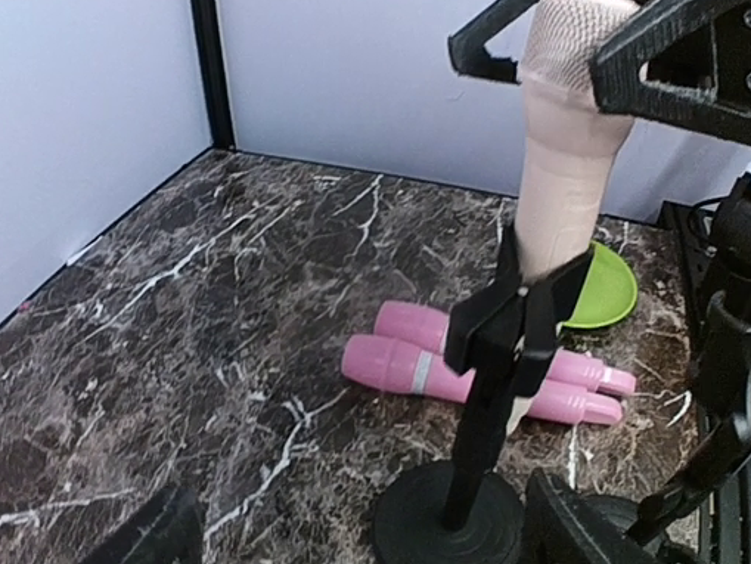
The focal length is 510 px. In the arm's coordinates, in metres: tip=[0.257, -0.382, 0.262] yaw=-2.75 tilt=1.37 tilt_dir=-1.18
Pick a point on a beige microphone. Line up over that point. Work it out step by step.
Beige microphone: at (574, 142)
Spot straight below the gripper: below the picture
Offset right in the picture: about 0.074 m
Offset up in the picture: about 0.099 m
Picture right, in the arm's axes = (cos(yaw), sin(yaw)) = (cos(-2.75), sin(-2.75)) = (-0.924, -0.382)
Picture up, in the arm's axes = (-sin(yaw), cos(yaw)) = (0.382, -0.924)
Move = offset right * picture right + offset up * picture up = 0.074 * (-0.924, -0.382) + 0.099 * (0.382, -0.924) = (-0.031, -0.120) m
Target = tip + move = (0.257, -0.382) + (-0.031, -0.120) = (0.226, -0.502) m
Length of the move = sqrt((-0.031)^2 + (-0.120)^2) = 0.124 m
Lined up before moving (within 0.02 m)? 0.124 >= 0.02, so no
